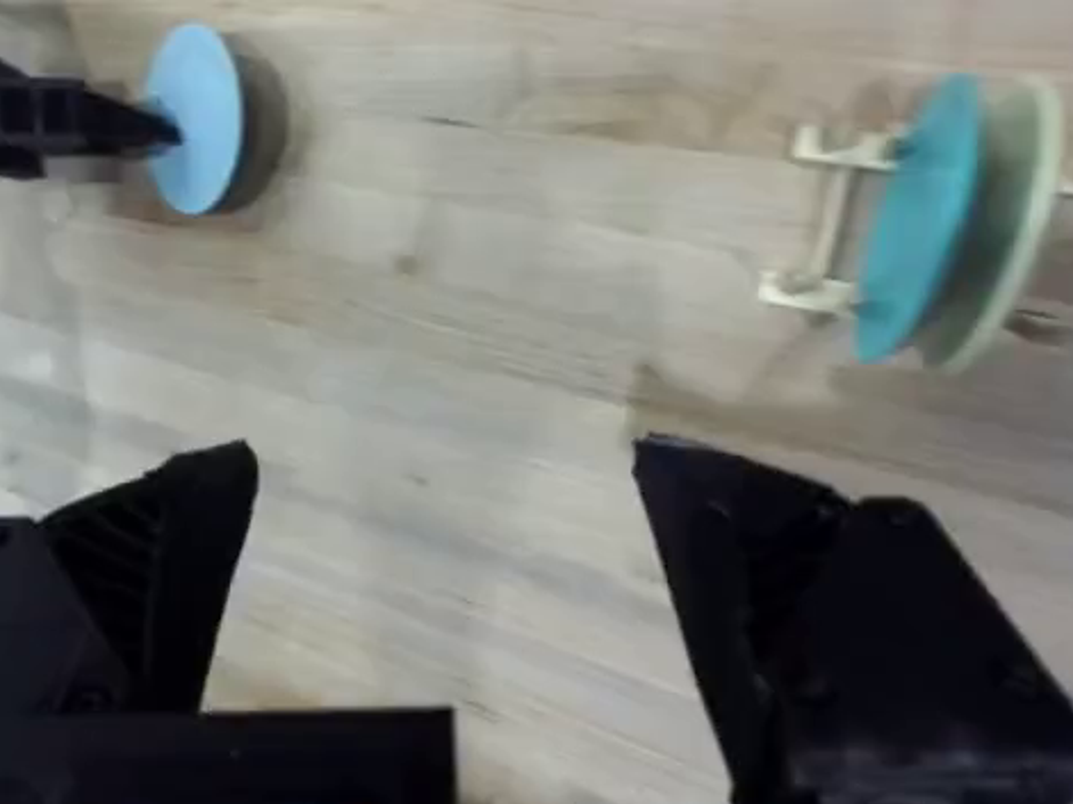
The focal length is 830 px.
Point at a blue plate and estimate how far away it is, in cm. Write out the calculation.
Location: (928, 197)
Edges: (873, 360), (968, 77)
Apparent span = √((968 − 873)² + (360 − 77)²) = 299 px
True span ≈ 10.6 cm
Depth = focal length × true span ÷ apparent span = 830 × 10.6 ÷ 299 = 29.4 cm
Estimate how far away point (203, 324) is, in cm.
56.1
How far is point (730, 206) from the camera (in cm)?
41.9
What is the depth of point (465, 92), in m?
0.471
